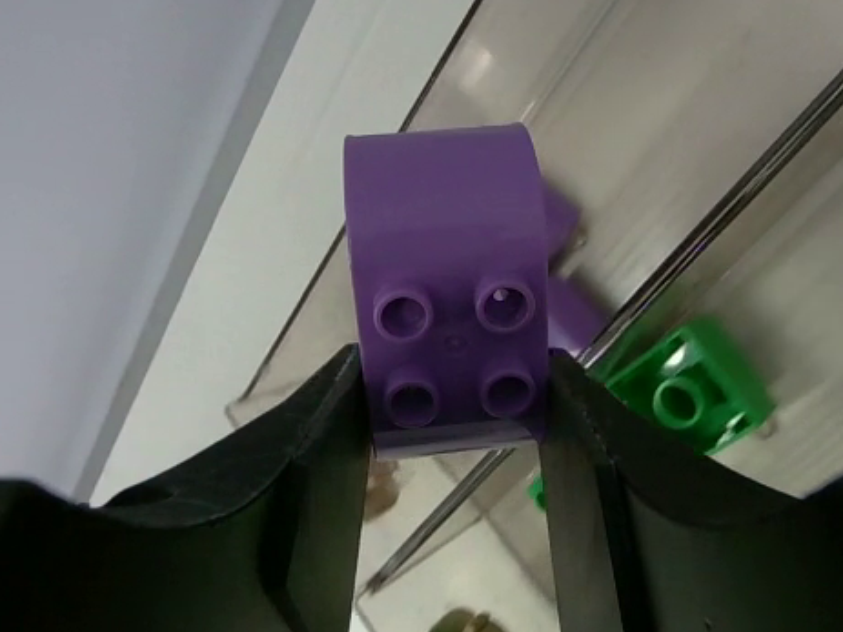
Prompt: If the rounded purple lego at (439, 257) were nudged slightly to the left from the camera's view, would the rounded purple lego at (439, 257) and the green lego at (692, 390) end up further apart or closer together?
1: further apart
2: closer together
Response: 1

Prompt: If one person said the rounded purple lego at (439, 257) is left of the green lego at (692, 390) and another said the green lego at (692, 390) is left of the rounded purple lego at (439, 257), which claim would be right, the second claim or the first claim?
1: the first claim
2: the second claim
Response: 1

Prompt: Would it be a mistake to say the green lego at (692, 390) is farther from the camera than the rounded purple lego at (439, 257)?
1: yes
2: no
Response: 2

